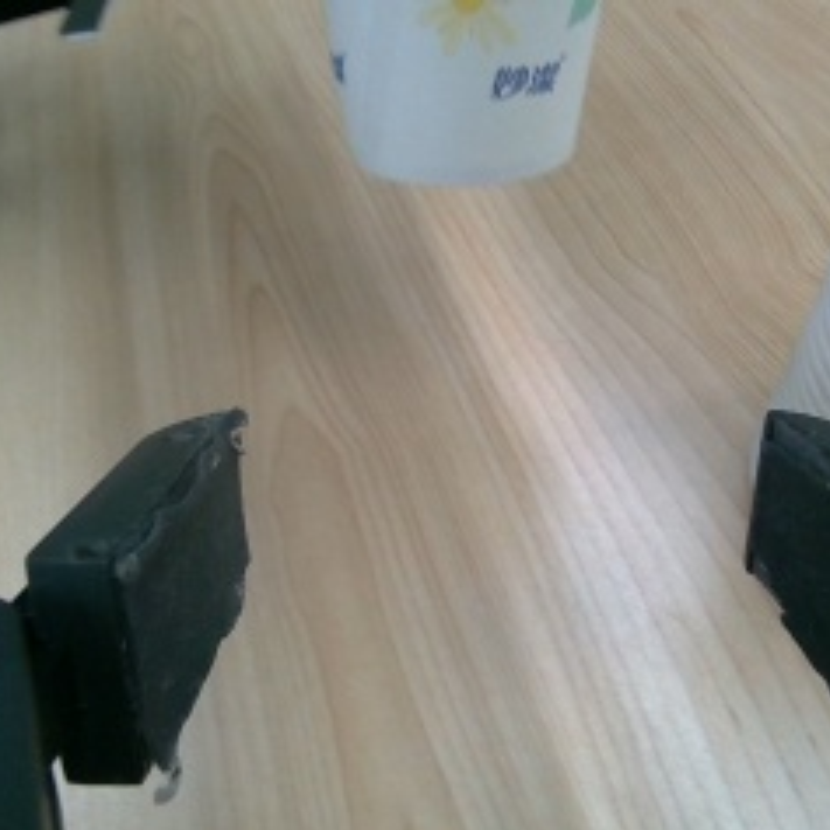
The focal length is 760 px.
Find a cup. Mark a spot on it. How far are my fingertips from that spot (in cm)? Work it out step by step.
Where the fingertips would meet: at (496, 464), depth ~ 11.2 cm
Cup: at (460, 71), depth ~ 14.6 cm
Ahead = object depth - fingertip depth = 14.6 - 11.2 = 3.4 cm
Right of the fingertips ~ -0.4 cm
Down from the fingertips ~ -7.3 cm
Straight-line distance = sqrt(ahead**2 + right**2 + down**2) = sqrt(3.4**2 + (-0.4)**2 + (-7.3)**2) = 8.1 cm
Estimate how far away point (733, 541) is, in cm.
20.3
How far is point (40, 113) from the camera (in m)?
0.354
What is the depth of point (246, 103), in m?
0.343
